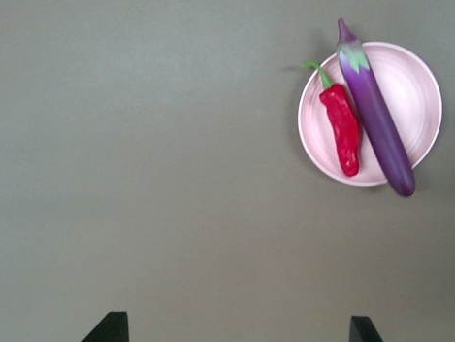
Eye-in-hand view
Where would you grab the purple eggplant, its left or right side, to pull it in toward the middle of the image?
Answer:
Left.
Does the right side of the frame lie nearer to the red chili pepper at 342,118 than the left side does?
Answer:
Yes.
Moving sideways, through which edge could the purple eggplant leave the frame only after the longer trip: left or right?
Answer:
Left.
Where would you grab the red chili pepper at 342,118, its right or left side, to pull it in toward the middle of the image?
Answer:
Left.
